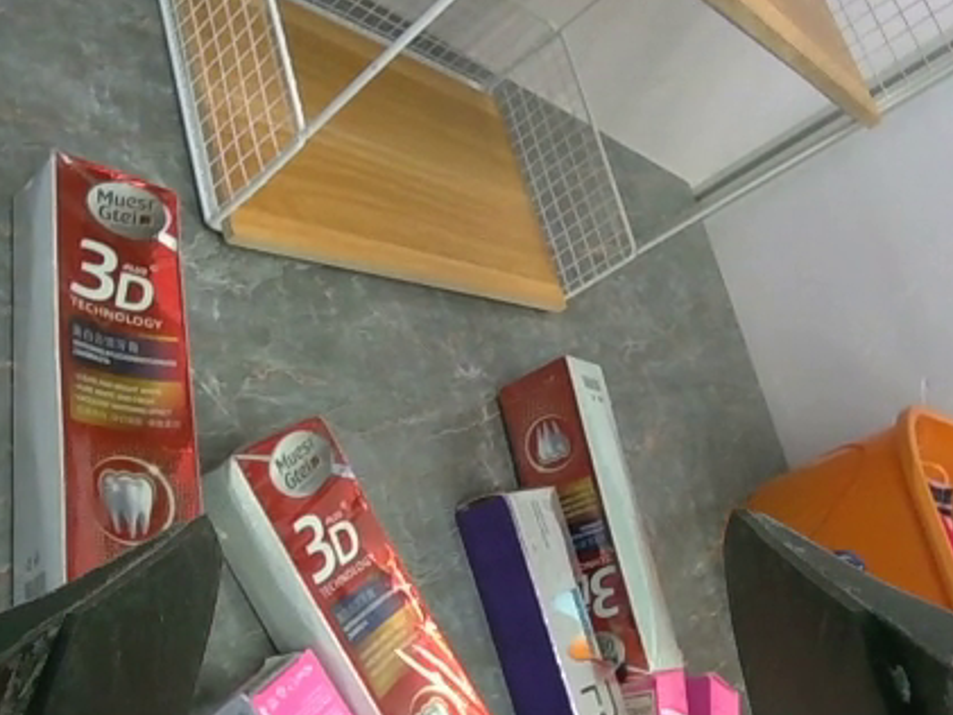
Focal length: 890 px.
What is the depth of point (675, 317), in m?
0.834
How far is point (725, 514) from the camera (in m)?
0.757
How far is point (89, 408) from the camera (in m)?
0.322
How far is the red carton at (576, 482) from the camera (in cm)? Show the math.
Real size: about 18.9 cm
Endpoints: (544, 367), (630, 674)
Size in pixels = sqrt((630 - 544)^2 + (674 - 367)^2) = 319 px
Distance = focal length * real size / size in pixels = 890 * 18.9 / 319 = 52.7 cm
